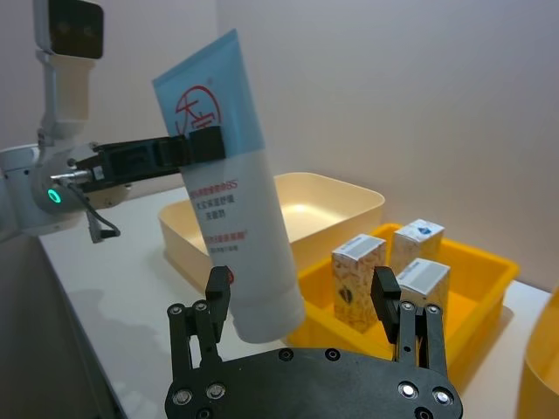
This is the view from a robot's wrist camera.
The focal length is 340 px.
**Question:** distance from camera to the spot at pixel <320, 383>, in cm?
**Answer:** 11.1 cm

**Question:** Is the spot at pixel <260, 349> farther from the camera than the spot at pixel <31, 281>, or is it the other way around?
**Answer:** the spot at pixel <31, 281>

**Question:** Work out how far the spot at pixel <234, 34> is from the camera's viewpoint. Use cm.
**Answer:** 17.6 cm

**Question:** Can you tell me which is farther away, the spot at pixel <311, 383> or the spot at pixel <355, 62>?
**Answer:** the spot at pixel <355, 62>

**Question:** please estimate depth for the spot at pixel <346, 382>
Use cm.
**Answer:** 11.1 cm

